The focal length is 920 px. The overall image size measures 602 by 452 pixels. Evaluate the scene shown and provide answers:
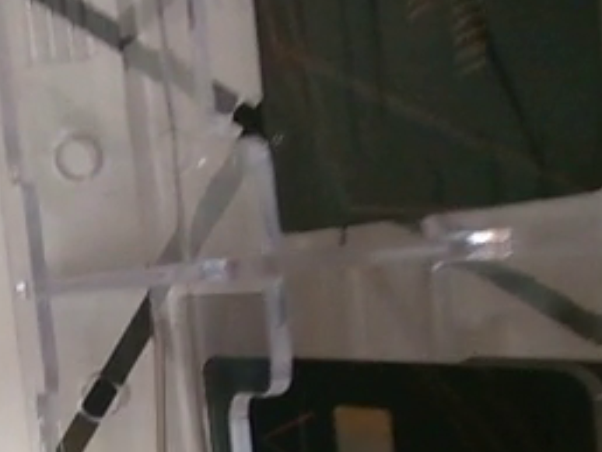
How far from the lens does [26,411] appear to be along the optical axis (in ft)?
0.452

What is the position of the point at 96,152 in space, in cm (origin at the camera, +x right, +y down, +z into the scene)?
(-3.2, -1.1, 14.2)

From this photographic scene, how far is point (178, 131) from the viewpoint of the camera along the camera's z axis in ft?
0.475

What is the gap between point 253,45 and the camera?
0.148m

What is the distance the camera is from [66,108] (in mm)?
141

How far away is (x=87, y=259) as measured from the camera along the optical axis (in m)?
0.141

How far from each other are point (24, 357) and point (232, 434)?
0.034 metres

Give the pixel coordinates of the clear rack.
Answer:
(103,210)

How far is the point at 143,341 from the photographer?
14.2 centimetres

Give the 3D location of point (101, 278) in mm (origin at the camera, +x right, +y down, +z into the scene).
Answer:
(-31, 8, 141)

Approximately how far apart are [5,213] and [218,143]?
35 millimetres

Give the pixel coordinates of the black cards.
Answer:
(430, 1)

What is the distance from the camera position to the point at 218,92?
146mm

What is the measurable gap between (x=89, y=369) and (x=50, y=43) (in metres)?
0.051

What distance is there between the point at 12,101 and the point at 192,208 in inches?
1.27

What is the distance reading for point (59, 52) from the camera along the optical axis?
0.141 metres
